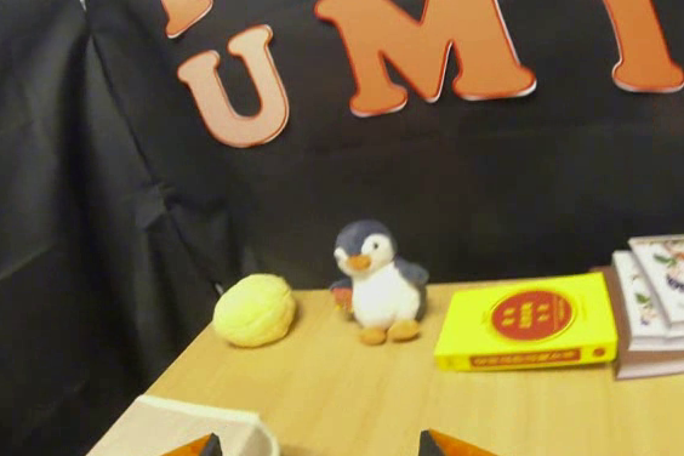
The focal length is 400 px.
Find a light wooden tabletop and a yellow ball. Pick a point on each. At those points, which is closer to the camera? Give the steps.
Light wooden tabletop: at (619, 444), depth ~ 33.2 cm
Yellow ball: at (256, 311), depth ~ 75.9 cm
Depths: 33.2 < 75.9
Closer: light wooden tabletop
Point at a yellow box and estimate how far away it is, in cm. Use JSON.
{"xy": [526, 323], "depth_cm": 52.8}
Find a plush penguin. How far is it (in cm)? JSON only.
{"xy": [380, 283], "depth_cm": 67.7}
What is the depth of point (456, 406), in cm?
50.0
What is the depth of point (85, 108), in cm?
100.1
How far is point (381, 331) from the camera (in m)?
0.686
